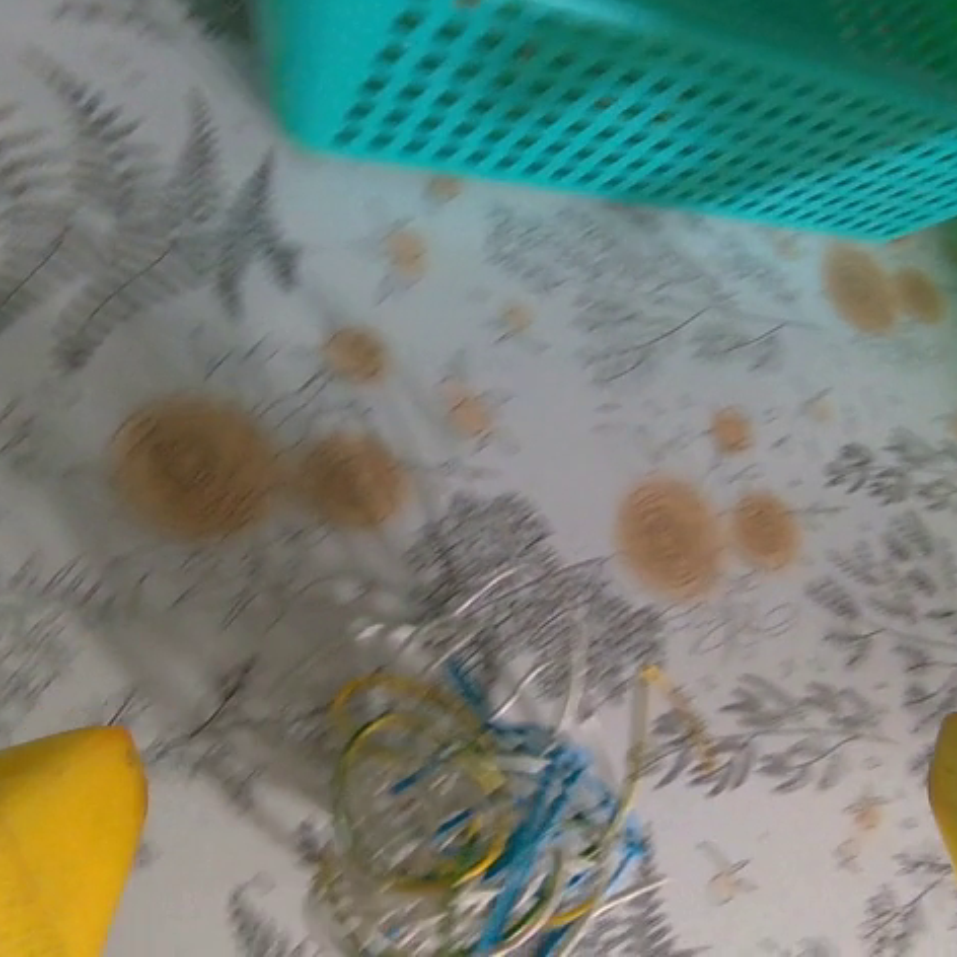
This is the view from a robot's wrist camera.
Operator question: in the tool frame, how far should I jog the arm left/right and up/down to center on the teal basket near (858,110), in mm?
100 right; 67 up

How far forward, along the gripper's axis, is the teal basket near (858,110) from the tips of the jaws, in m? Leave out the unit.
0.191

